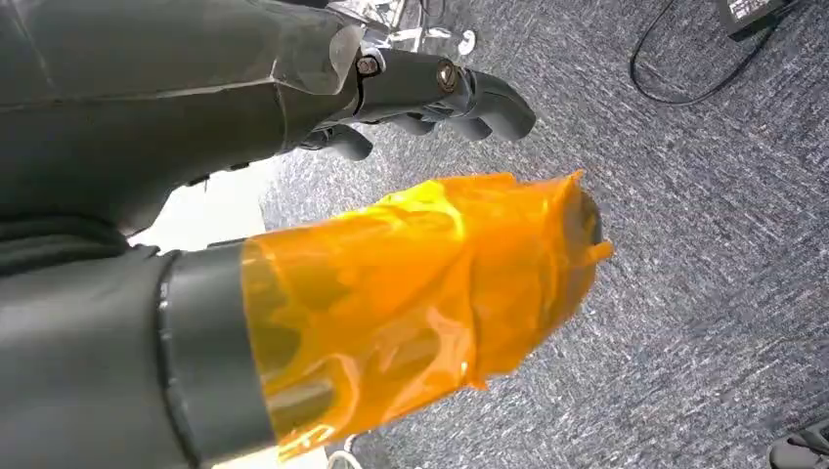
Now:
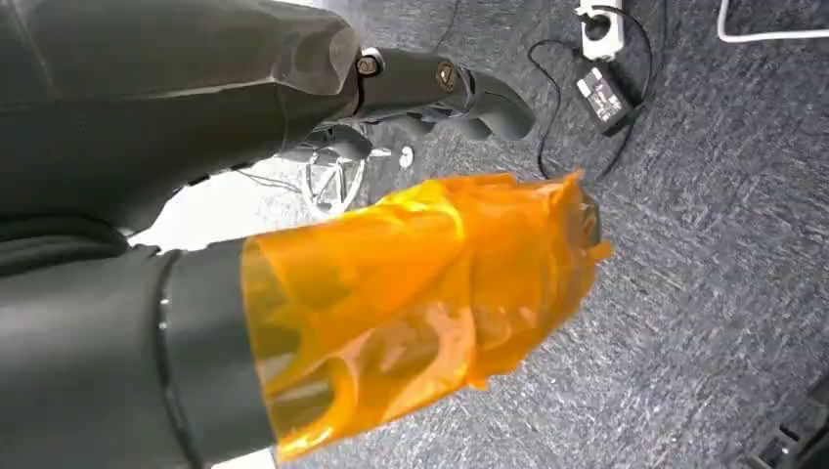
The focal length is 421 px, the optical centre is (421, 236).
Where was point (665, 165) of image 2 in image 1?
[804, 86]
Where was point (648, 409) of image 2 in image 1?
[696, 360]
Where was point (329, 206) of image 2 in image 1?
hidden
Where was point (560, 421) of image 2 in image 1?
[591, 353]
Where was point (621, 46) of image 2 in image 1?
out of view
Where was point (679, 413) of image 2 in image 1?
[732, 370]
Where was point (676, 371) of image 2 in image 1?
[741, 328]
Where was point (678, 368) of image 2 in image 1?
[745, 325]
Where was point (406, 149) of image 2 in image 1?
[468, 34]
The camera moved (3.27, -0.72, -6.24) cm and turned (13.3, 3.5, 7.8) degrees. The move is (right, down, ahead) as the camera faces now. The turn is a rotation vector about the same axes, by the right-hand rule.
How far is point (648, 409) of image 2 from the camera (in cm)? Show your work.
Match in image 1: (696, 360)
Lens distortion: small
With the camera's turn undone = (696, 360) rotated by (-13.3, -3.5, -7.8) degrees = (705, 427)
Parallax in x = 705 - 648 = 57 px
Pixels from centre = 705 - 421 = 284 px
Depth = (focal length × move right - pixels from centre × move ahead) / parallax = (421 × 3.27 - 284 × (-6.24)) / 57 = (1376.67 - (-1772.16)) / 57 = 3148.83 / 57 = 55.2 cm
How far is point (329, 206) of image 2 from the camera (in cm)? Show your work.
Match in image 1: hidden, so can't triangulate
Depth by eye ≈ 109.4 cm
